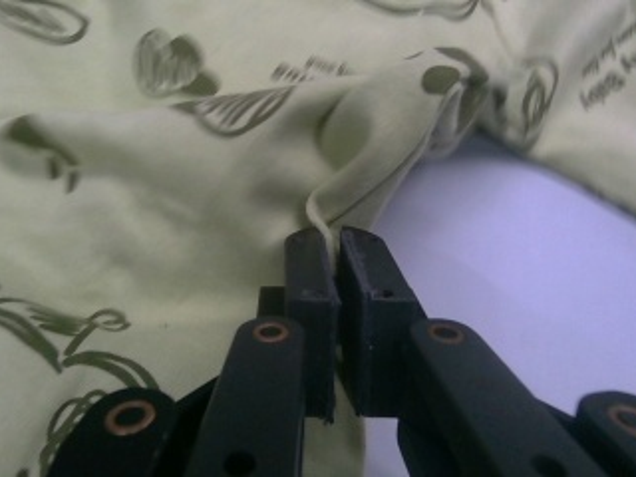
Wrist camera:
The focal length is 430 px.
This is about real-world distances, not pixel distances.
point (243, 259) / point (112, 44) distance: 11.5 cm
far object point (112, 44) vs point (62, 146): point (112, 44)
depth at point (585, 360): 13.3 cm
